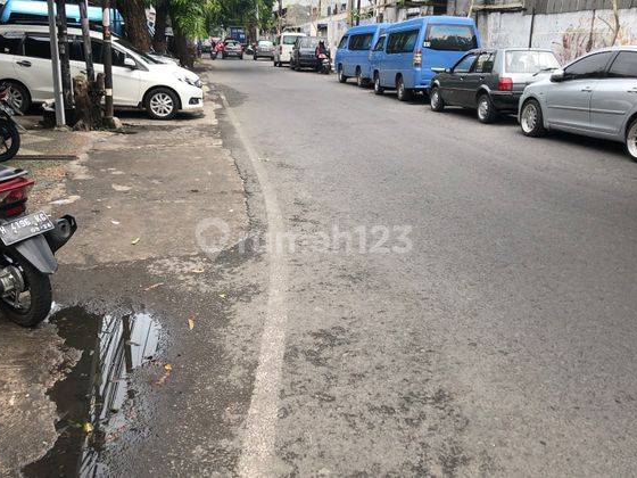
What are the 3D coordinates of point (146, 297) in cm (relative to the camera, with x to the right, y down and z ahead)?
(-122, 41, 445)

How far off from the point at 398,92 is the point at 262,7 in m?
28.9

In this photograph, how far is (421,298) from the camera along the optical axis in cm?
452

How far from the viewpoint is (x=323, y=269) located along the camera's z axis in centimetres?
509

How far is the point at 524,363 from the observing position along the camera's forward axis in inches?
142

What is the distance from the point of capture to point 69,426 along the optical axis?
299 cm

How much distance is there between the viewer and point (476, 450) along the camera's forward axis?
287cm

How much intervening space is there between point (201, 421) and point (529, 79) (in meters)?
12.1

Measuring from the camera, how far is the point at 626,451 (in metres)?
2.86

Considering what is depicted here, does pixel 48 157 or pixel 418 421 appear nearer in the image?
pixel 418 421

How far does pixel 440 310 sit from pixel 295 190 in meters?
3.63

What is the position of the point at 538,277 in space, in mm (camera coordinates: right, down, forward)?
(1683, 292, 4900)

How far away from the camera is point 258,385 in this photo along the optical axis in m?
3.36

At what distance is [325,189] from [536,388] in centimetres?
466

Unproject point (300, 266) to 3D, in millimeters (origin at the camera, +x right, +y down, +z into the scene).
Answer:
(-144, 226, 5135)

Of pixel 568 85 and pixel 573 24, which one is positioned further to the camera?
pixel 573 24

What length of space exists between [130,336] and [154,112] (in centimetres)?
1049

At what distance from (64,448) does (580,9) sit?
67.4 feet

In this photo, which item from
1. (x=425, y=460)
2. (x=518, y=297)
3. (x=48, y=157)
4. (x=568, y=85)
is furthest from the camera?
(x=568, y=85)

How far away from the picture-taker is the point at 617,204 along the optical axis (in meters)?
7.14

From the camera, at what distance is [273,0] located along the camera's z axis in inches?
1883

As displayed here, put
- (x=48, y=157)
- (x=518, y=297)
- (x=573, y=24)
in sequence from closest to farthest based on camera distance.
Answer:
(x=518, y=297) < (x=48, y=157) < (x=573, y=24)

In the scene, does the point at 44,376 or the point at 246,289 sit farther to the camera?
the point at 246,289
